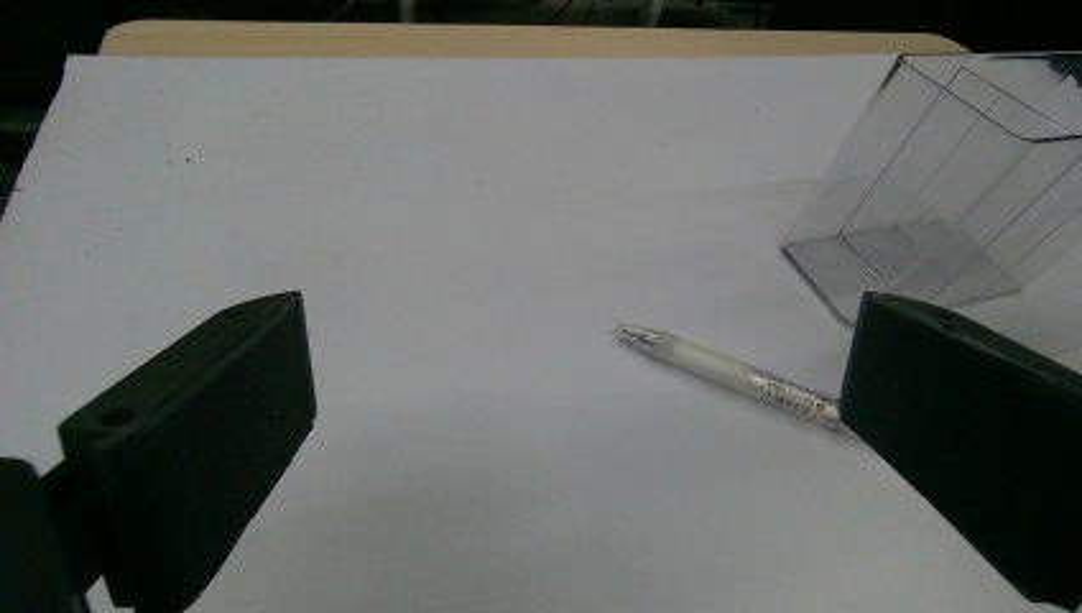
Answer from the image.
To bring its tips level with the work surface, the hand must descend 8.8 cm.
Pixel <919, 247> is 5.0 cm above the work surface.
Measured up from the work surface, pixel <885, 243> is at 4.2 cm.
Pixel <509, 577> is 0.0 cm above the work surface.
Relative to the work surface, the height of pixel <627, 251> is 0.0 cm.
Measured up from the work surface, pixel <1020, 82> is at 8.8 cm.
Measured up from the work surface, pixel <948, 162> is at 8.3 cm.
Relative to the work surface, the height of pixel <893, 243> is 4.4 cm.
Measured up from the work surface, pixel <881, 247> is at 3.9 cm.
